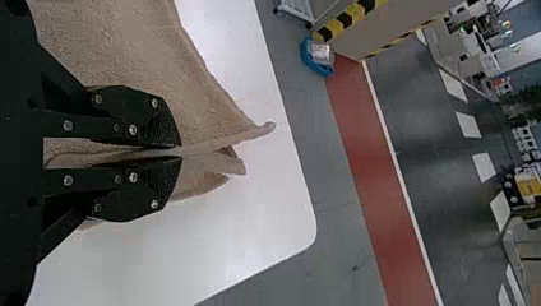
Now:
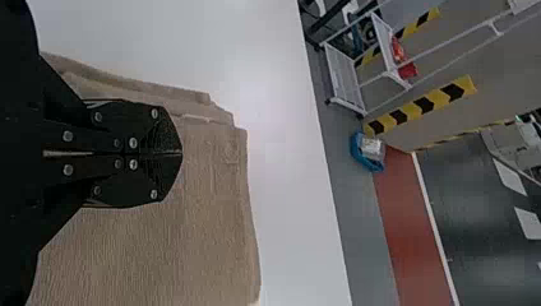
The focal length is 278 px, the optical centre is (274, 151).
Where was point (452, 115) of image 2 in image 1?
[392, 12]
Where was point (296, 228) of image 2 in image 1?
[223, 17]
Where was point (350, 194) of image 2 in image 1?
[304, 97]
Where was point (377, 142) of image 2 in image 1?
[326, 46]
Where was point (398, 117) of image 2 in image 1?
[344, 21]
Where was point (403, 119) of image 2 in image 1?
[349, 22]
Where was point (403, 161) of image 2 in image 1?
[355, 70]
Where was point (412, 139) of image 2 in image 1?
[360, 45]
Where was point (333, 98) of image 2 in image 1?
[281, 6]
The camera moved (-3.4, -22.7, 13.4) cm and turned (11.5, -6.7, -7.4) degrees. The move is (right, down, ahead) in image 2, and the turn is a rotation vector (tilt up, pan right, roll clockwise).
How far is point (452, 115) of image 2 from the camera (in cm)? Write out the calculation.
In image 1: (392, 12)
Lens distortion: small
Without the rotation = (392, 12) rotated by (-11.5, 6.7, 7.4) degrees = (436, 88)
Disparity in y = 88 − 115 = -27 px
Pixels from centre = 88 − 151 = -63 px
Depth = (focal length × move down − pixels from centre × move ahead) ÷ disparity = (278 × (-22.7) − (-63) × 13.4) ÷ (-27) = (-6310.6 − (-844.2)) ÷ (-27) = -5466.4 ÷ (-27) = 202.5 cm
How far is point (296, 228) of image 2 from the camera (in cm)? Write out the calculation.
In image 1: (223, 17)
Lens distortion: small
Without the rotation = (223, 17) rotated by (-11.5, 6.7, 7.4) degrees = (271, 79)
Disparity in y = 79 − 228 = -149 px
Pixels from centre = 79 − 151 = -72 px
Depth = (focal length × move down − pixels from centre × move ahead) ÷ disparity = (278 × (-22.7) − (-72) × 13.4) ÷ (-149) = (-6310.6 − (-964.8)) ÷ (-149) = -5345.8 ÷ (-149) = 35.9 cm
